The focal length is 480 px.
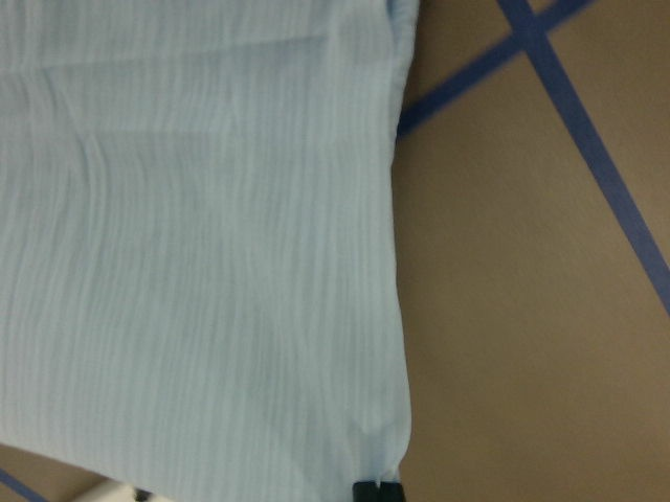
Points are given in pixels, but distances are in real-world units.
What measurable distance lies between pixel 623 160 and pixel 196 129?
7.54 inches

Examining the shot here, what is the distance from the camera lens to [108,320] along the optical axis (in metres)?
0.239

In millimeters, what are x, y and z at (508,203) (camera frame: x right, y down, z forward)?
(79, -21, 223)

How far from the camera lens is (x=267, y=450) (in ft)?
0.711

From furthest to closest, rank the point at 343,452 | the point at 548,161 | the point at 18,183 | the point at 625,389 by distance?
the point at 625,389
the point at 18,183
the point at 548,161
the point at 343,452

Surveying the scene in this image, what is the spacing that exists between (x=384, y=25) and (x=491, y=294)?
13.5 centimetres

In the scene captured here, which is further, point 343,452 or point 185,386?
point 185,386

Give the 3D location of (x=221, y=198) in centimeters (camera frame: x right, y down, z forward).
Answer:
(-5.3, -2.4, 22.4)

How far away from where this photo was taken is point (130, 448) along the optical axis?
0.777 ft

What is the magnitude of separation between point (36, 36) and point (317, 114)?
0.415ft

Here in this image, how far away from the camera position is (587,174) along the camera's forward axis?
21.7 cm

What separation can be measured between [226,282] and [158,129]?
3.06 inches

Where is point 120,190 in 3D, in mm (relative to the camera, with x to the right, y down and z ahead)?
(-104, -28, 233)

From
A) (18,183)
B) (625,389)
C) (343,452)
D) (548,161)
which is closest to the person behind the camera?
(343,452)

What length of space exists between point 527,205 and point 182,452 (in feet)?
0.652

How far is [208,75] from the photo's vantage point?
0.703 ft

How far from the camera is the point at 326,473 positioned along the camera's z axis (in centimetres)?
19.7

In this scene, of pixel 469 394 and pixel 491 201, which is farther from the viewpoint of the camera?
pixel 469 394

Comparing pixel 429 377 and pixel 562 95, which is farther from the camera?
pixel 429 377

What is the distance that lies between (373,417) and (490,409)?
0.107 metres

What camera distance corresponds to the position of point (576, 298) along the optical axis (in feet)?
0.787

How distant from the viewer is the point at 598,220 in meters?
0.225

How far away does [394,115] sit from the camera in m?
0.203
